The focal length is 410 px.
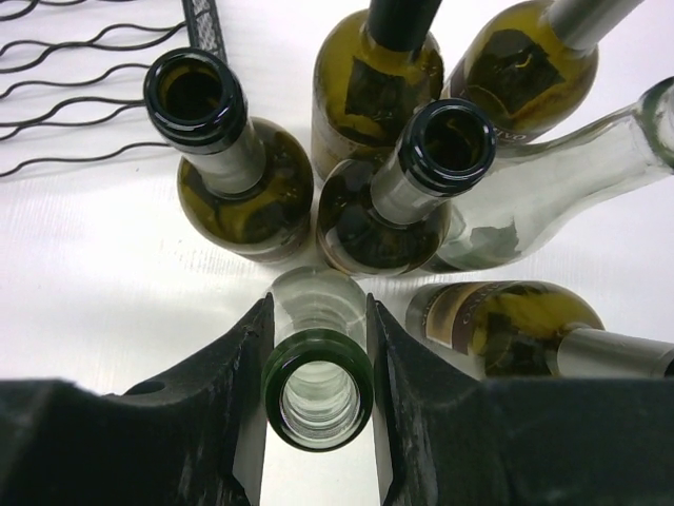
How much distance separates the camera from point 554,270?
0.43 meters

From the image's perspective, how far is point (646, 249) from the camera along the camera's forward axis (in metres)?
0.43

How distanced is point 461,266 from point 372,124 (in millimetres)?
126

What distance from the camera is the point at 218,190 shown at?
18.2 centimetres

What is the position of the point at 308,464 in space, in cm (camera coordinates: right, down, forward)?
(-3.0, 20.0, 39.3)

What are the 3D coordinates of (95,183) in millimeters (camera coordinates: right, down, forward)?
(-238, -69, 398)

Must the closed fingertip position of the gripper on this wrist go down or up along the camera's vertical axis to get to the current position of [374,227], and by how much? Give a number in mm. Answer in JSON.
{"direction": "up", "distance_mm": 34}

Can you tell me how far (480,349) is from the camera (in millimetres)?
231

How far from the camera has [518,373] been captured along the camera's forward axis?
8.16 inches

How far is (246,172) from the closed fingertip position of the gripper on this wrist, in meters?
0.06

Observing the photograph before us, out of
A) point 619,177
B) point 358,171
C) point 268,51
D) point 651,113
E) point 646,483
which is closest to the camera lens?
point 646,483

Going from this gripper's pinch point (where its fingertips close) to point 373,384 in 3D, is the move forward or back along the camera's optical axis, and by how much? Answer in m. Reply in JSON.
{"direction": "back", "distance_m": 0.036}

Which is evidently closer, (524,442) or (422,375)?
(524,442)

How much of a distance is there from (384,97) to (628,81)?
0.40 m

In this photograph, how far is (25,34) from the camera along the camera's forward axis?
0.40 metres

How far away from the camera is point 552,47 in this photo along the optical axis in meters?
0.21

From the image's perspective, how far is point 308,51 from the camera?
16.74 inches

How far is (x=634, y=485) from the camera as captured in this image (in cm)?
2.9

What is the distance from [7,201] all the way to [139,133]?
0.457 ft

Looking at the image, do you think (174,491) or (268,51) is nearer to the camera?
(174,491)

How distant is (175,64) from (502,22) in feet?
0.63

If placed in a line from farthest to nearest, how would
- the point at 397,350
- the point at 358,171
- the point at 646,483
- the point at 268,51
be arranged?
the point at 268,51, the point at 358,171, the point at 397,350, the point at 646,483

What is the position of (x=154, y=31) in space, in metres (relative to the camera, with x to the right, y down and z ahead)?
(-0.187, -0.226, 0.412)

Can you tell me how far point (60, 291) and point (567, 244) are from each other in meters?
0.51

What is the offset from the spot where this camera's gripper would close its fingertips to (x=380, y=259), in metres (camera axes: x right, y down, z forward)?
(0.028, -0.017, 0.073)

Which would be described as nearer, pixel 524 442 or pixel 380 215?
pixel 524 442

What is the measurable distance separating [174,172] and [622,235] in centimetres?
46.9
